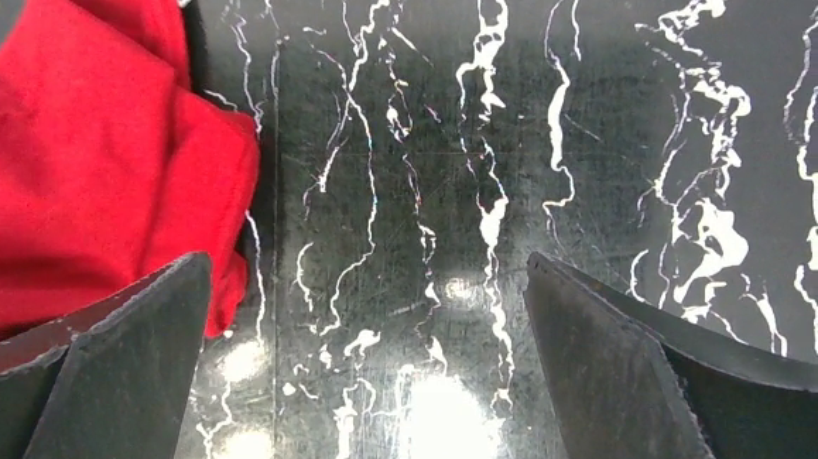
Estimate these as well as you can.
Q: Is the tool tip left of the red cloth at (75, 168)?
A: no
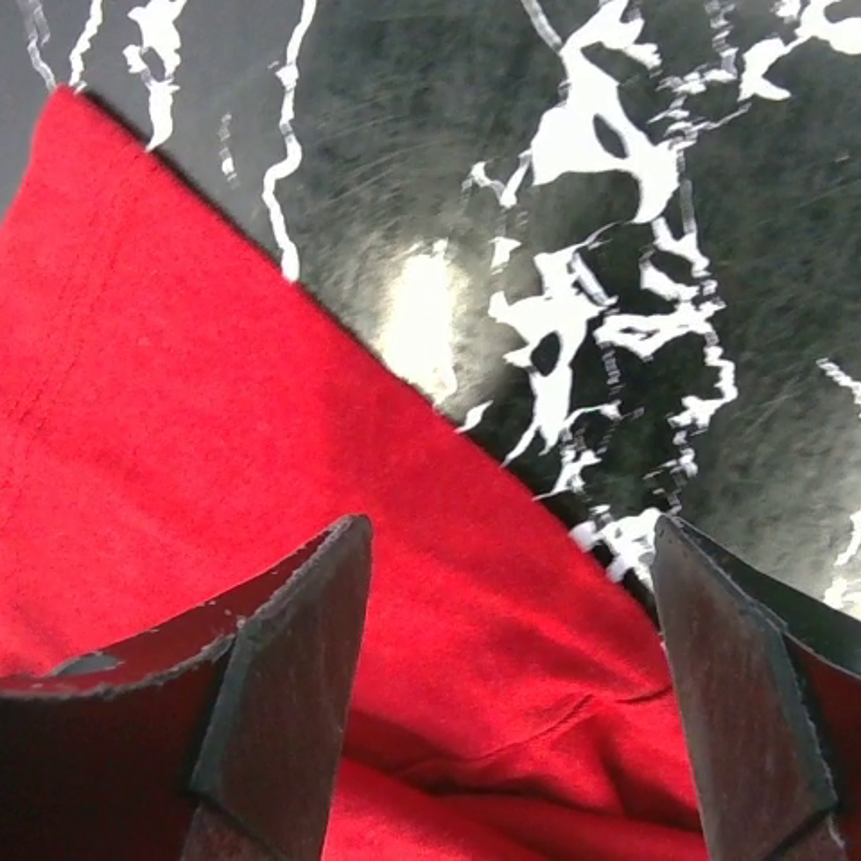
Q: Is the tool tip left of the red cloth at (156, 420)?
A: no
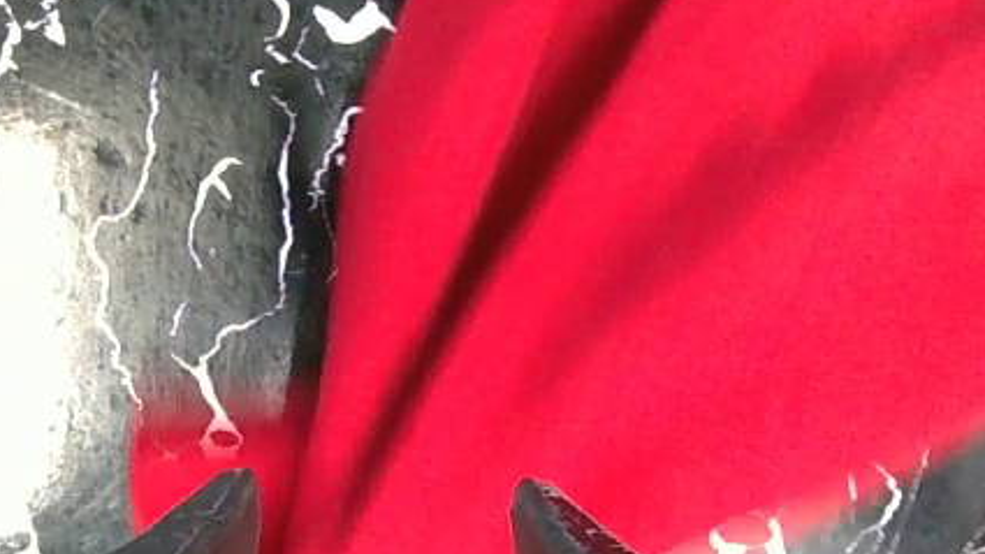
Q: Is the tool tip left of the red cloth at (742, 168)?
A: yes
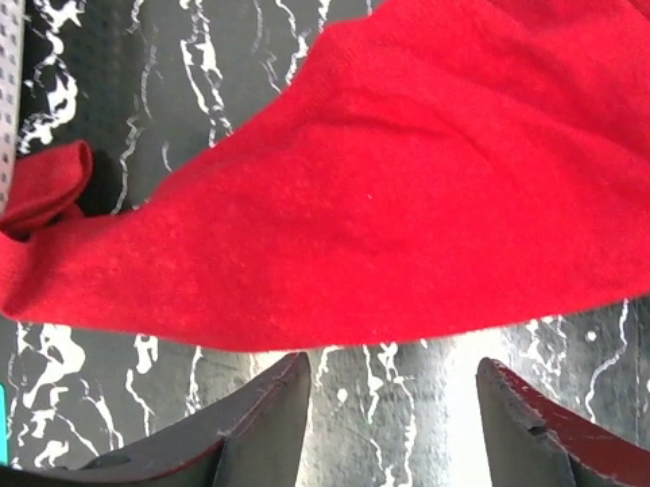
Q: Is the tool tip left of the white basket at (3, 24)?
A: no
